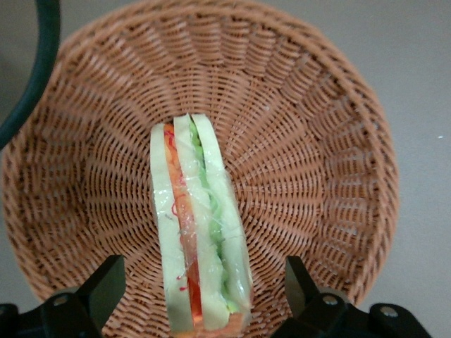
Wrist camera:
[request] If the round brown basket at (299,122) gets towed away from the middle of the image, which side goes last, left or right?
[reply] left
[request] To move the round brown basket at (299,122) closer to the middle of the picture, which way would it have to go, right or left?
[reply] left
